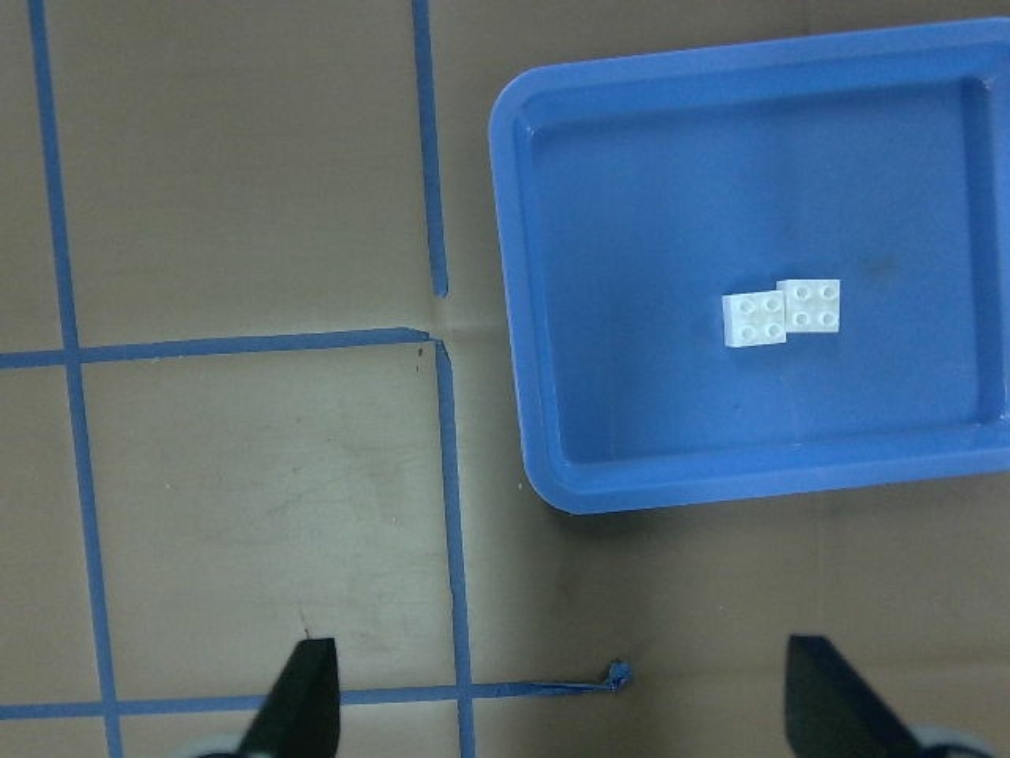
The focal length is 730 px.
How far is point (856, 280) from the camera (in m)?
0.462
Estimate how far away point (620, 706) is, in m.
0.489
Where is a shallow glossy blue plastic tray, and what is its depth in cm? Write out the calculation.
Pixel: (668, 182)
Opposite edges: (745, 44), (793, 490)
Size in the image = √((793 - 745)² + (490 - 44)²) = 449 px
Real size ≈ 26.5 cm
Depth = focal length × real size / size in the image = 730 × 26.5 / 449 = 43.1 cm
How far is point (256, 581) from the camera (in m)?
0.486
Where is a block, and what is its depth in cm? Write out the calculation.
Pixel: (751, 315)
Opposite edges: (725, 320), (783, 317)
Size in the image = √((783 - 725)² + (320 - 317)²) = 58 px
Real size ≈ 3.5 cm
Depth = focal length × real size / size in the image = 730 × 3.5 / 58 = 44.1 cm
